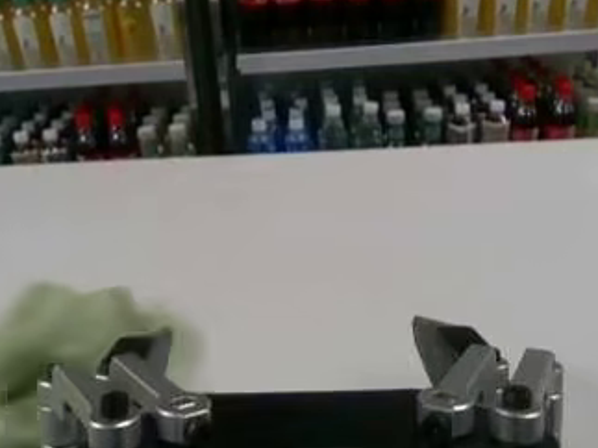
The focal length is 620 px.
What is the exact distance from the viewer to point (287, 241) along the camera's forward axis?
0.47 metres

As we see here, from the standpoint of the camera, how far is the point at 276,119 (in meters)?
1.46

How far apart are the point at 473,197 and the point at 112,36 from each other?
1.05 meters

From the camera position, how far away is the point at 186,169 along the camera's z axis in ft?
1.97

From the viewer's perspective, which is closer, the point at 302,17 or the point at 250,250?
the point at 250,250

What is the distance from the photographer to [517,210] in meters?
0.49

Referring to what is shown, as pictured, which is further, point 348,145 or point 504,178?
point 348,145

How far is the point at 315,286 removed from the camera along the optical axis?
1.369ft

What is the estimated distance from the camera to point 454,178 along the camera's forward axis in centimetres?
54.6

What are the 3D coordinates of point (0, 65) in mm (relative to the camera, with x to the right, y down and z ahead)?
(-664, -352, 1330)

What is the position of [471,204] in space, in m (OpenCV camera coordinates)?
(0.140, -0.016, 0.503)

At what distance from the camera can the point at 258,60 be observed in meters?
1.29

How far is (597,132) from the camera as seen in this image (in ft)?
4.52

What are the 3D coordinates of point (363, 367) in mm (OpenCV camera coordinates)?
(36, 80, 346)

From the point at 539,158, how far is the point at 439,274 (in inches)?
8.52

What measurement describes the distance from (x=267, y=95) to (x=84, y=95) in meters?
0.48

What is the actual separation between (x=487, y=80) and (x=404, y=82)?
0.665 feet

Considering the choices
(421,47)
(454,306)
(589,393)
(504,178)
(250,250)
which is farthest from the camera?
(421,47)

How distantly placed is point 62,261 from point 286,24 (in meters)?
0.97

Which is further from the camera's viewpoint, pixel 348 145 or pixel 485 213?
pixel 348 145

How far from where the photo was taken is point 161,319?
399mm

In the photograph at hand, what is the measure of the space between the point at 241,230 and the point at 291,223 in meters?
0.04

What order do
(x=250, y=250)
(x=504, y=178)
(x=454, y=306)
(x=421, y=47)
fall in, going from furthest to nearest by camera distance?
(x=421, y=47) > (x=504, y=178) > (x=250, y=250) > (x=454, y=306)
